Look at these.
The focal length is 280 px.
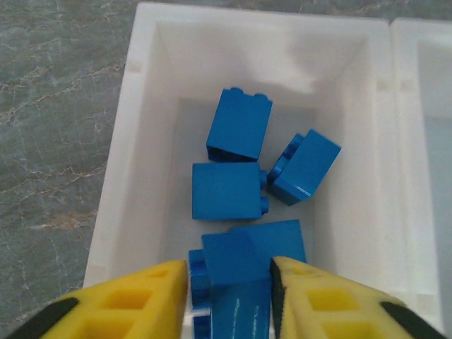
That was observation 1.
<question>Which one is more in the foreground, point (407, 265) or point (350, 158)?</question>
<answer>point (407, 265)</answer>
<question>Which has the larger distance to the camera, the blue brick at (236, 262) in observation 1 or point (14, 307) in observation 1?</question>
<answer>point (14, 307) in observation 1</answer>
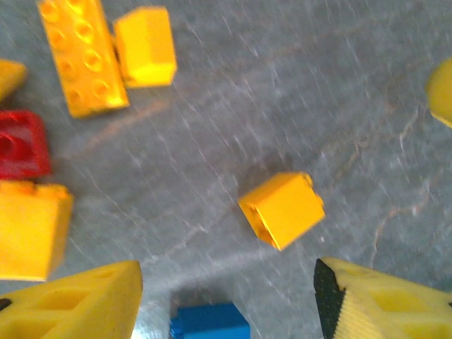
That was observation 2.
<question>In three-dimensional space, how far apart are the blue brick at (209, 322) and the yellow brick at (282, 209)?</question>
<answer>about 0.079 m</answer>
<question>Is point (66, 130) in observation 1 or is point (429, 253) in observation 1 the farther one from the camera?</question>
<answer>point (66, 130) in observation 1</answer>
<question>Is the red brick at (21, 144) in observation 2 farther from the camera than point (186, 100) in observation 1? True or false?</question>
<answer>false</answer>
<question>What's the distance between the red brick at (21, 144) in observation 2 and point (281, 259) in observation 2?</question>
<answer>about 0.174 m</answer>
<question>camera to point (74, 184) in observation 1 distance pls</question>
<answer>about 0.190 m</answer>
